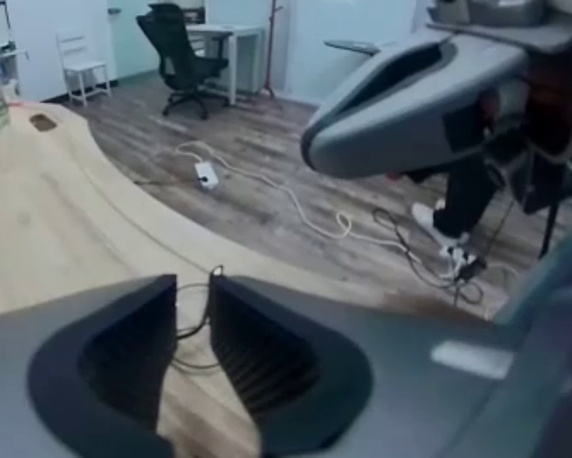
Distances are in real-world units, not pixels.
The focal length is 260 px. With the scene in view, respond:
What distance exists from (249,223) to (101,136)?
1.639 metres

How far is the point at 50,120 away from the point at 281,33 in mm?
2918

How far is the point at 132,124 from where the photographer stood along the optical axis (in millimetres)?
2025

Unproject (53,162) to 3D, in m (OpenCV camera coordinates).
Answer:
(-0.252, -0.061, 0.206)

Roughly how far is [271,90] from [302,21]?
89.0 centimetres

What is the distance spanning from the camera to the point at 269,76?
2796 millimetres

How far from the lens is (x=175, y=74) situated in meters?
1.952

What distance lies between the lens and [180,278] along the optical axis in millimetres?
155

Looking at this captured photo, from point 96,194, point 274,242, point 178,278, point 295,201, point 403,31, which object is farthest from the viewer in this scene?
point 403,31

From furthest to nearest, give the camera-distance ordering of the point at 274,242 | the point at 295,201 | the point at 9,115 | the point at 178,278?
1. the point at 295,201
2. the point at 274,242
3. the point at 9,115
4. the point at 178,278

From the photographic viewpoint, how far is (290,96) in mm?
2886

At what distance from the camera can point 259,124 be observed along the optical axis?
7.516 feet

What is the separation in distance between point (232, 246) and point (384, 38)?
2.793m

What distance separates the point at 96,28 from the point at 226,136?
259.2 cm

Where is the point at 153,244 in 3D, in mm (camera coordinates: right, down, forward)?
(-89, 14, 167)

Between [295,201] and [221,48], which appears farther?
[221,48]

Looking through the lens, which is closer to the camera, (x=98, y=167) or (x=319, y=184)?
(x=98, y=167)

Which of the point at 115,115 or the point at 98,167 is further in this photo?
the point at 115,115

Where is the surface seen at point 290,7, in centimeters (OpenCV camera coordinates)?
(20.8, -225.3, 217.5)

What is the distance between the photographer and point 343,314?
0.091 metres

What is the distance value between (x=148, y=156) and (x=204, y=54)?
154.6 cm

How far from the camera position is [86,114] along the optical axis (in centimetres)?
209.6

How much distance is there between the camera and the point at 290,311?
3.61 inches
